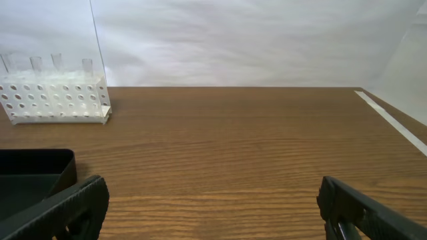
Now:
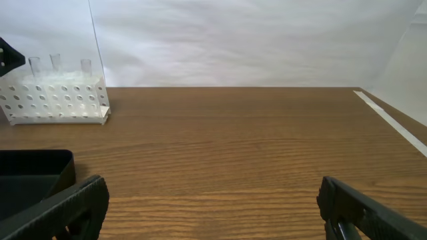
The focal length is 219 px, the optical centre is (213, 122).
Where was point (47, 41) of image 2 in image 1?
[48, 40]
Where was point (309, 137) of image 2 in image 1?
[310, 137]
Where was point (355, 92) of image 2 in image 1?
[356, 92]
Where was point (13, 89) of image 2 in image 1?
[14, 88]
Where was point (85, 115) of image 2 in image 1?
[86, 115]
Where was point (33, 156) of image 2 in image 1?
[34, 155]
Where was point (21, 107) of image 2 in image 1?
[22, 106]
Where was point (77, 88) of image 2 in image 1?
[78, 87]
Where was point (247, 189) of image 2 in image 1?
[248, 189]
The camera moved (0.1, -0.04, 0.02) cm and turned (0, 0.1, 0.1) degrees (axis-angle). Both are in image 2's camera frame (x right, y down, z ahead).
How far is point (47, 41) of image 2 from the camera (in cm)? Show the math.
Same point in image 1: (48, 40)
Lens distortion: small
Corrected for the turn = (48, 40) rotated by (0, -0.1, -0.1) degrees = (47, 40)
Parallax in y = 40 - 41 = -1 px, too small to triangulate
Depth by eye ~ 52.2 cm
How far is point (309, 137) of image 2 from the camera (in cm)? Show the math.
Same point in image 1: (310, 137)
Lens distortion: small
Corrected for the turn = (310, 137) rotated by (0, -0.1, -0.1) degrees = (310, 137)
Parallax in x = 310 - 309 = 1 px, too small to triangulate
Depth by eye ~ 44.7 cm
